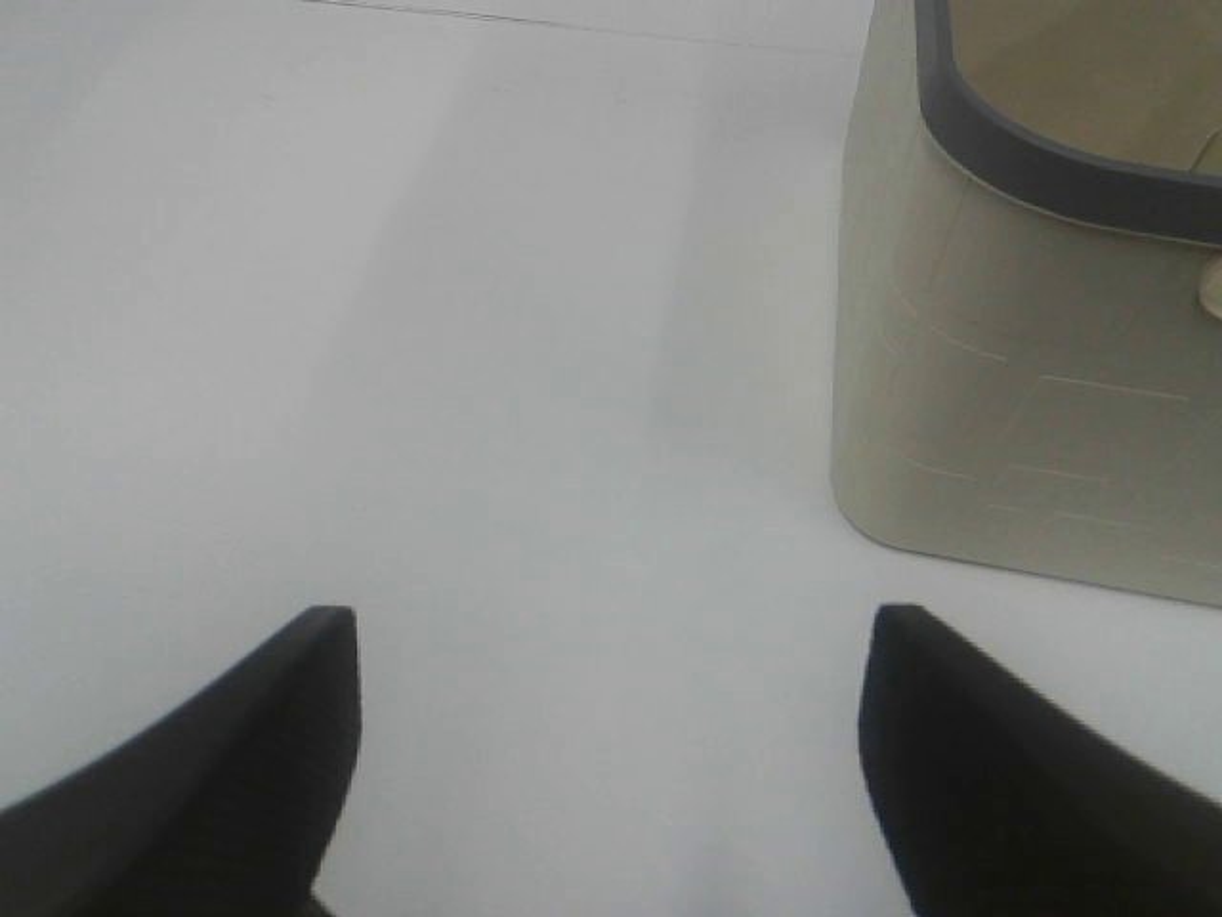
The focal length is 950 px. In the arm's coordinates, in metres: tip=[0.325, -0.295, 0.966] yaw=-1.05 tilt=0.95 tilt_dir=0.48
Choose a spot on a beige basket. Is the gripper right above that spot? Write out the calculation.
Beige basket: pixel (1028, 344)
Spot straight below the gripper: below the image
Gap right in the image: about 0.148 m
Gap up in the image: about 0.154 m
Image right, in the arm's axes = (cos(yaw), sin(yaw)) = (cos(-1.05), sin(-1.05)) = (0.498, -0.867)
Image up, in the arm's axes = (-sin(yaw), cos(yaw)) = (0.867, 0.498)
Move = gap right * image right + gap up * image up = 0.148 * (0.498, -0.867) + 0.154 * (0.867, 0.498) = (0.207, -0.052) m
New position = tip + move = (0.325, -0.295) + (0.207, -0.052) = (0.532, -0.347) m
Distance to move = sqrt(0.207^2 + (-0.052)^2) = 0.213 m
Lined up (within 0.02 m)? 0.213 >= 0.02, so no
